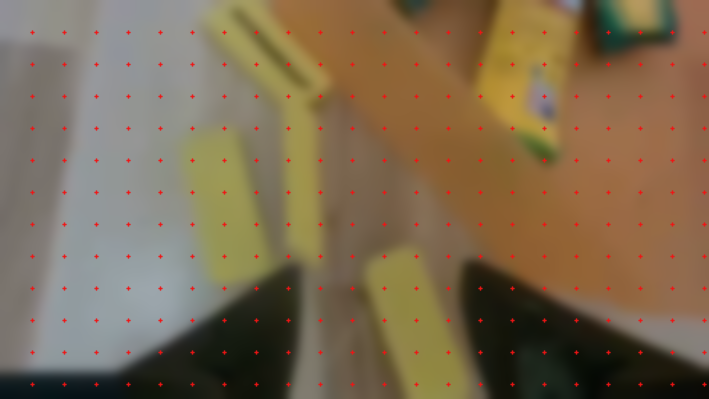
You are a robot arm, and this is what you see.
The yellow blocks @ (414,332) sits 0.151 meters from the camera.
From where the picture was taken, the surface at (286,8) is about 0.180 meters away.
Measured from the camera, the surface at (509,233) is 0.173 meters away.
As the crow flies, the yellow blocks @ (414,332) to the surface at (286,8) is 0.136 meters.
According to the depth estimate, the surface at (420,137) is 0.176 meters from the camera.
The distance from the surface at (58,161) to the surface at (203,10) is 0.081 meters.
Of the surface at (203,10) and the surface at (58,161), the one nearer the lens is the surface at (58,161).
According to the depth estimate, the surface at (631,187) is 0.192 meters from the camera.
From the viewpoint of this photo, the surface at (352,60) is 0.178 meters away.
